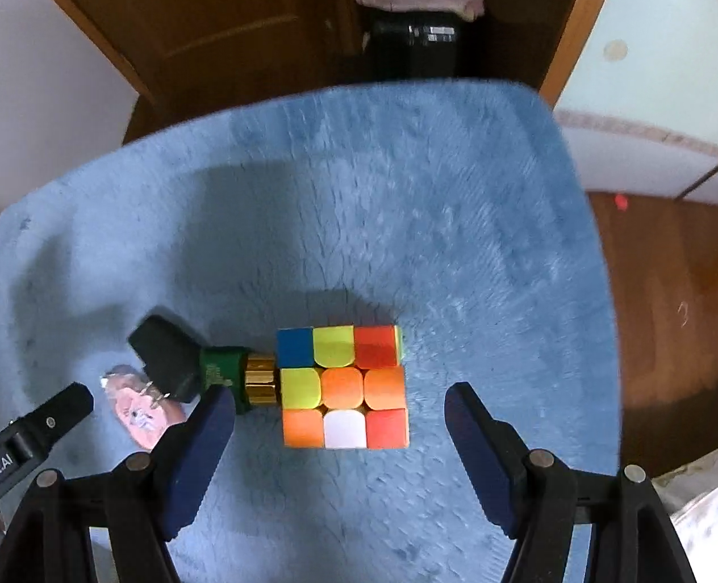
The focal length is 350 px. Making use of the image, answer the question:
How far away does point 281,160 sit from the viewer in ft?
0.74

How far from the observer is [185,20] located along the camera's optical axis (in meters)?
0.78

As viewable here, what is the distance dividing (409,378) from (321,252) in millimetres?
90

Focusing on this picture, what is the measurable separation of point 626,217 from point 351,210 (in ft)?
3.48

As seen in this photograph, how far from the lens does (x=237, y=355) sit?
17.0cm

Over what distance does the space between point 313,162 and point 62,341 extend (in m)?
0.26

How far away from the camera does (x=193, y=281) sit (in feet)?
0.70

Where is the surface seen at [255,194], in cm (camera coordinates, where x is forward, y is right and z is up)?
(22.2, -6.9, 6.5)

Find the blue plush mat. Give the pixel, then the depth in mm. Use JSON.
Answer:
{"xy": [393, 213], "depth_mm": 209}

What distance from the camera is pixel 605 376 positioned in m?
0.17

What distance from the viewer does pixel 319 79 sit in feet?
3.44

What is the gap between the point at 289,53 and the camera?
1015 millimetres

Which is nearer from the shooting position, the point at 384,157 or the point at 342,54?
the point at 384,157

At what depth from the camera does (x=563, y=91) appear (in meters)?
0.47

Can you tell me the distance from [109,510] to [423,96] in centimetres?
27.5

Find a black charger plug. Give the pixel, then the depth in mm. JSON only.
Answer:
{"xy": [168, 355], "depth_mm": 186}

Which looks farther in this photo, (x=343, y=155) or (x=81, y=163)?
(x=81, y=163)

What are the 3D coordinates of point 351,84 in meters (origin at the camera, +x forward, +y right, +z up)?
(1.028, -0.018, 0.693)

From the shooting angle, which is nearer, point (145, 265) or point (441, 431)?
point (441, 431)
